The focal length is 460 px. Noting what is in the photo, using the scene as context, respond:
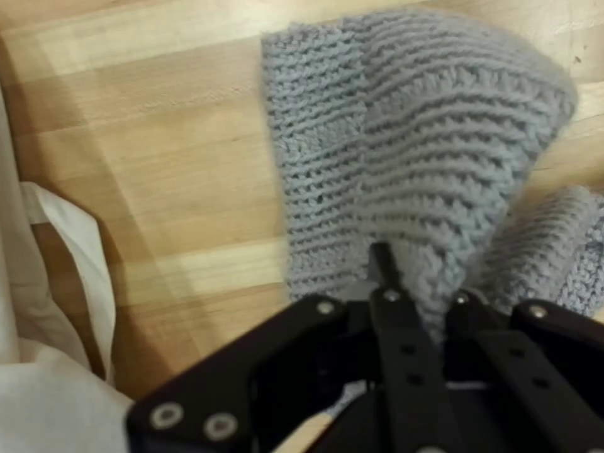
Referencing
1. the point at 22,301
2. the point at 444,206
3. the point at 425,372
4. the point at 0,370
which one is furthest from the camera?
the point at 22,301

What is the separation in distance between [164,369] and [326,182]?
0.522 ft

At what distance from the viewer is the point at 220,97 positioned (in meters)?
0.24

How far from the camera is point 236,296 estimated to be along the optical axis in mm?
274

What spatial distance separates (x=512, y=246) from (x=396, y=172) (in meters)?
0.07

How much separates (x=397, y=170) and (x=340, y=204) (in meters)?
0.06

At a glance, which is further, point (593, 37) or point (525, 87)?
point (593, 37)

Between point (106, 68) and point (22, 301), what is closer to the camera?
point (106, 68)

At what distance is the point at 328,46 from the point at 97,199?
0.503 ft

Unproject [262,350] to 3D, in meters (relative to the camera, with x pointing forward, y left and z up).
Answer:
(0.101, 0.009, -0.027)

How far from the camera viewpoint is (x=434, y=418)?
74mm

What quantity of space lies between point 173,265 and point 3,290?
8.2 cm

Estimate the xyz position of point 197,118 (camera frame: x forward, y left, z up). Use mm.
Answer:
(249, 56, 58)

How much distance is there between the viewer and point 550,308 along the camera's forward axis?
117 mm

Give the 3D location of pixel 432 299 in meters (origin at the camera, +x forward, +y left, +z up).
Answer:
(0.130, -0.037, -0.021)

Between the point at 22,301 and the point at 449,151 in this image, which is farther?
the point at 22,301

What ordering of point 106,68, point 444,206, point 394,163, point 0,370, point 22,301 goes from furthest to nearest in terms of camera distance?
point 22,301, point 106,68, point 0,370, point 394,163, point 444,206

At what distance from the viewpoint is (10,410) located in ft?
0.71

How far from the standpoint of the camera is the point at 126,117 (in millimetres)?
251

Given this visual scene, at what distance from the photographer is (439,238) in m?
0.14

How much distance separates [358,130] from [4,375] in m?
0.20

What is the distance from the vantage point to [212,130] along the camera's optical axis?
0.820 feet

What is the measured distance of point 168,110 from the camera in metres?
0.25
